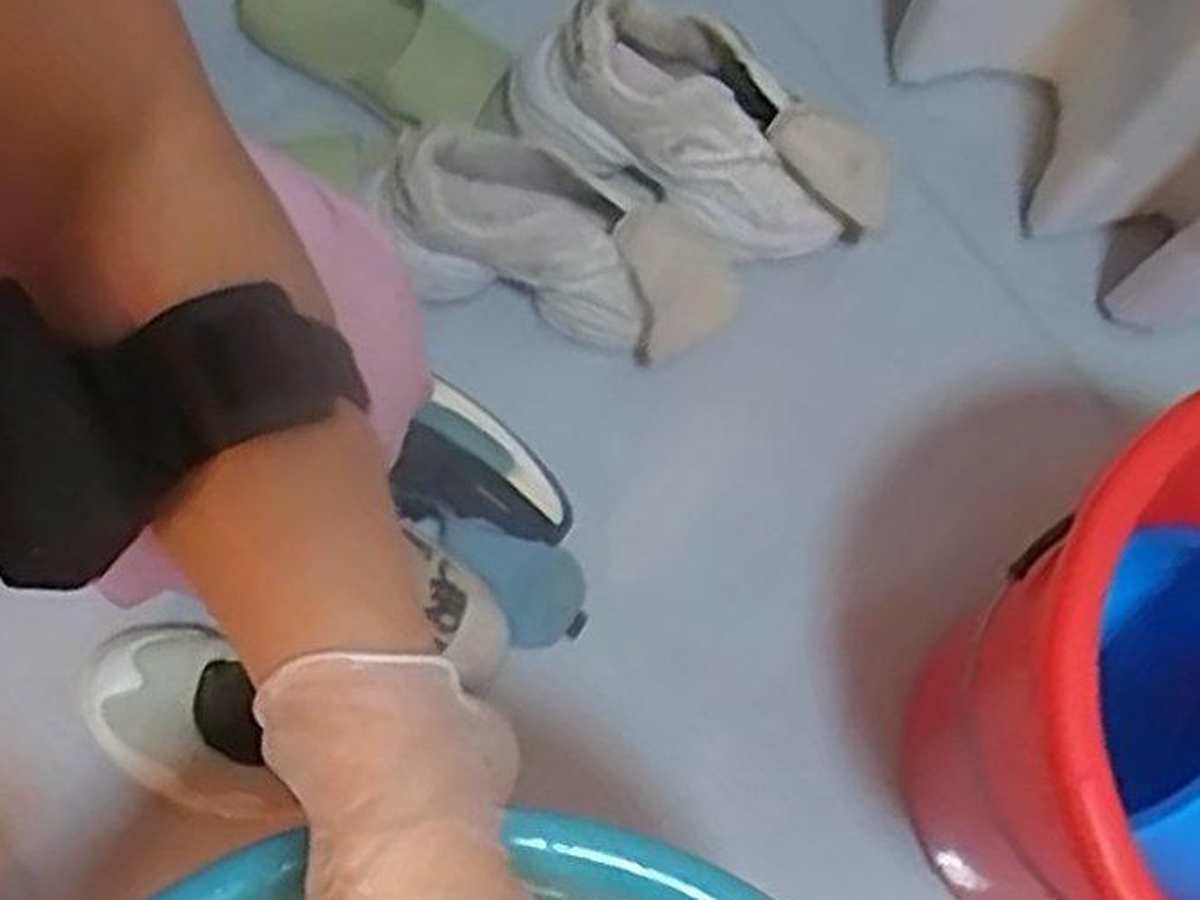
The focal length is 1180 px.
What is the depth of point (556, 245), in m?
0.72
